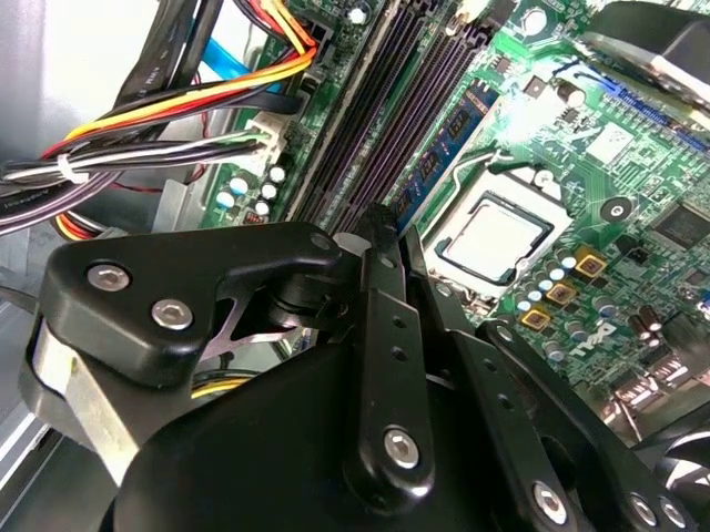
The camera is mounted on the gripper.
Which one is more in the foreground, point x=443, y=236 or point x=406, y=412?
point x=406, y=412
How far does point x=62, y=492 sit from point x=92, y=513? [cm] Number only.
1.8
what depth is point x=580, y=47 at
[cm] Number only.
15.0
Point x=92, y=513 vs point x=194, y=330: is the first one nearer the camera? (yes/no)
no
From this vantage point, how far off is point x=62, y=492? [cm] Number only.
21.2
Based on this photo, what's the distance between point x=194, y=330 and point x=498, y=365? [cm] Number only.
6.4
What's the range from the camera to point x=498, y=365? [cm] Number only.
9.6
